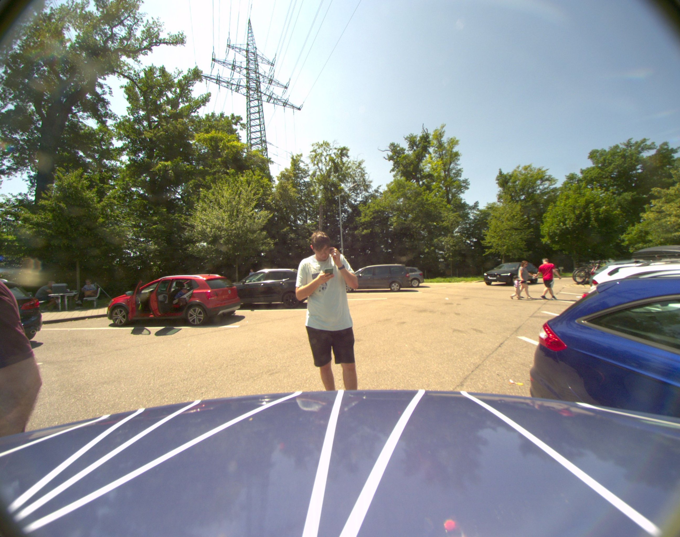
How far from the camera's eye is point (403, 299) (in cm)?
1214

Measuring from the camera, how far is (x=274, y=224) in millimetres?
24400

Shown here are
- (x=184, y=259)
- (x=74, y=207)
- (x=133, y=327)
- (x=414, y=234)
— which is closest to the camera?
(x=133, y=327)

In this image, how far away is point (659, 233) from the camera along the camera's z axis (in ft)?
49.8

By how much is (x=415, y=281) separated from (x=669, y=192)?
15.3 meters

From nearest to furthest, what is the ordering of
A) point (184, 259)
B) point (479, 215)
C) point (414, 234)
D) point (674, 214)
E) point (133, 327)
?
point (133, 327) < point (674, 214) < point (184, 259) < point (414, 234) < point (479, 215)

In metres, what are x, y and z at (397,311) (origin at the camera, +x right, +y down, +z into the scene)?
(2.10, 1.51, 8.96)

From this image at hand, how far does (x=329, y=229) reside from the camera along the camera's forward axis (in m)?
27.6

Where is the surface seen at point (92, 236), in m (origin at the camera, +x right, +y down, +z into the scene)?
(-12.32, -1.72, 11.81)

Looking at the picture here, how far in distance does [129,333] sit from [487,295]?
48.8 feet

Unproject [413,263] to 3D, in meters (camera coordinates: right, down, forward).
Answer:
(9.16, -0.91, 30.18)

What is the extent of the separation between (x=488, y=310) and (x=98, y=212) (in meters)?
18.9

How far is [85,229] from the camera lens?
1189 cm

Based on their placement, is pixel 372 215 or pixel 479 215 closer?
pixel 372 215

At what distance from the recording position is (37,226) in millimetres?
11116

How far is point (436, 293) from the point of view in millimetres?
14027

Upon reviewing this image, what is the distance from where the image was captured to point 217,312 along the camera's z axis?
22.7ft

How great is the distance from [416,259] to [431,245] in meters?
2.40

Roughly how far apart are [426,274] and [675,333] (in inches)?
1278

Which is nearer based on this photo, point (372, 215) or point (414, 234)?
point (372, 215)

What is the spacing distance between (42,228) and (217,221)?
758 centimetres

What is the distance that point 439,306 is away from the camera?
9.50 m
